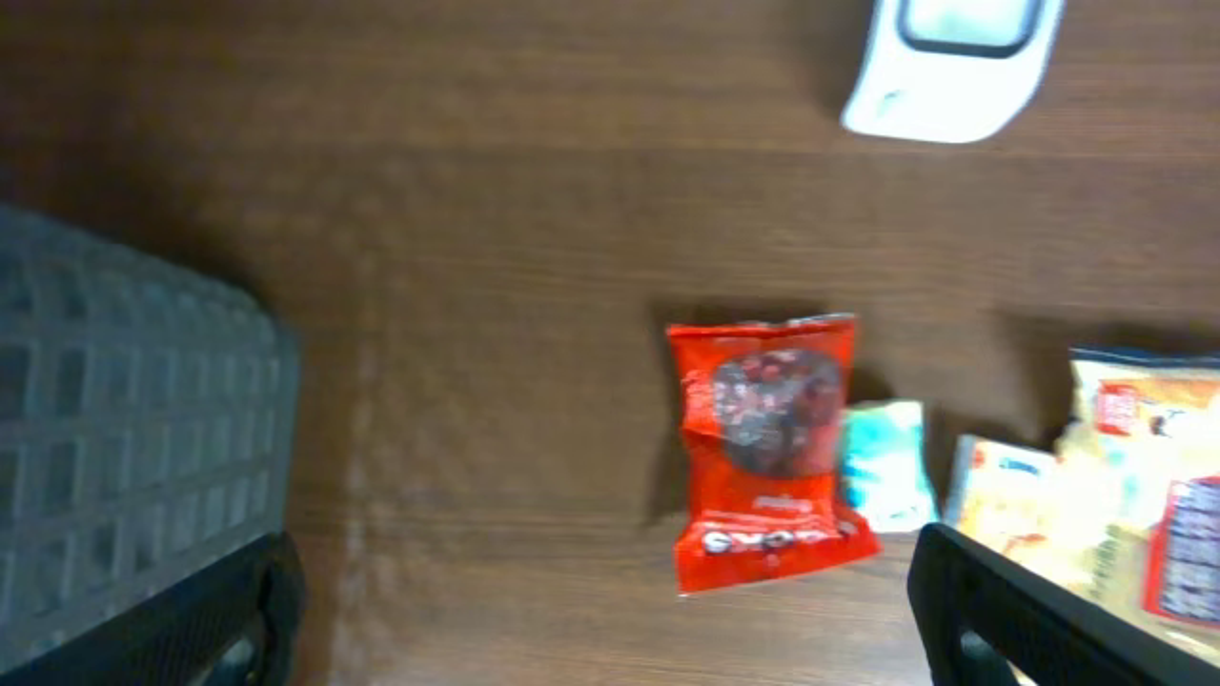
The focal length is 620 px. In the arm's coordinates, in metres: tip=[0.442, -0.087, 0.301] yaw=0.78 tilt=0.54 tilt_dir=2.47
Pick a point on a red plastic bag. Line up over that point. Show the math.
Red plastic bag: at (772, 530)
Going straight down, the gripper lands at: (646, 434)
Offset right in the image ≈ 0.075 m
Offset up in the image ≈ -0.051 m
Image right, in the arm's axes = (cos(yaw), sin(yaw)) = (cos(0.78), sin(0.78)) = (0.711, 0.703)
Image up, in the arm's axes = (-sin(yaw), cos(yaw)) = (-0.703, 0.711)
Move = offset right × image right + offset up × image up = 0.075 × (0.711, 0.703) + (-0.051) × (-0.703, 0.711) = (0.089, 0.016) m
Goal = tip + move = (0.442, -0.087) + (0.089, 0.016) = (0.531, -0.071) m
Length of the move = √(0.089² + 0.016²) = 0.090 m
Lined up to begin with (within 0.02 m)? 0.090 ≥ 0.02, so no
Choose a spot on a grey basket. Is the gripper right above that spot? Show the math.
Grey basket: at (149, 359)
Going straight down, the gripper lands at: (646, 434)
Offset right in the image ≈ -0.214 m
Offset up in the image ≈ 0.038 m
Image right, in the arm's axes = (cos(yaw), sin(yaw)) = (cos(0.78), sin(0.78)) = (0.711, 0.703)
Image up, in the arm's axes = (-sin(yaw), cos(yaw)) = (-0.703, 0.711)
Move = offset right × image right + offset up × image up = -0.214 × (0.711, 0.703) + 0.038 × (-0.703, 0.711) = (-0.179, -0.123) m
Goal = tip + move = (0.442, -0.087) + (-0.179, -0.123) = (0.263, -0.210) m
Length of the move = √((-0.179)² + (-0.123)²) = 0.217 m
Lined up (within 0.02 m)? 0.217 ≥ 0.02, so no
